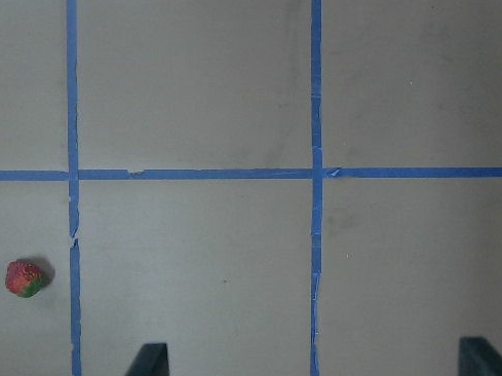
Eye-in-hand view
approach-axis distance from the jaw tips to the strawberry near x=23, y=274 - 11 in
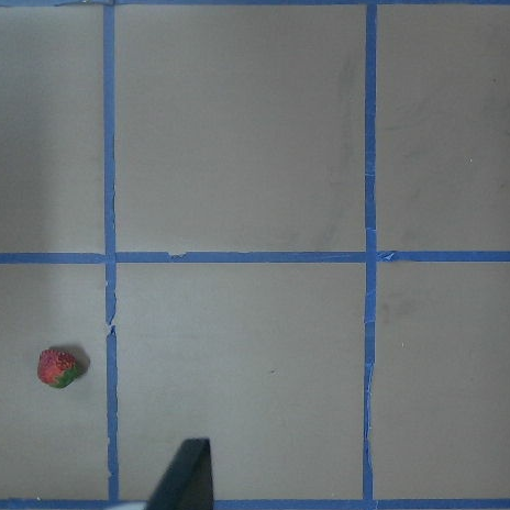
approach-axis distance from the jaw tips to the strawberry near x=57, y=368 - 11 in
